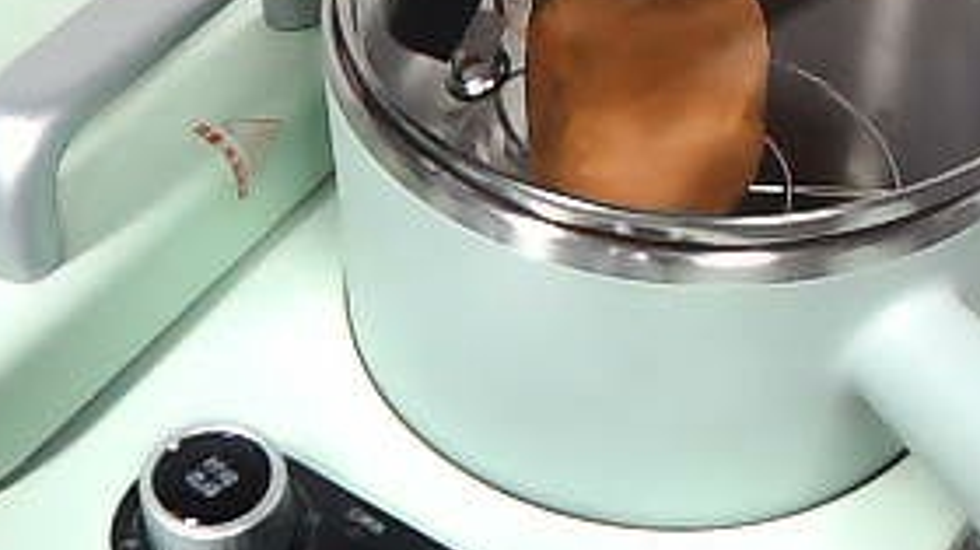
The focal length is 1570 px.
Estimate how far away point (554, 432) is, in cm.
34.2
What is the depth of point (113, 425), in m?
0.382
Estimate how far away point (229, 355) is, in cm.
39.6
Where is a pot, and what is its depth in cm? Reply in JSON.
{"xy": [624, 366], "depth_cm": 31.8}
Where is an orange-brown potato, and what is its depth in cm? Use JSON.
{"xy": [649, 64], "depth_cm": 33.2}
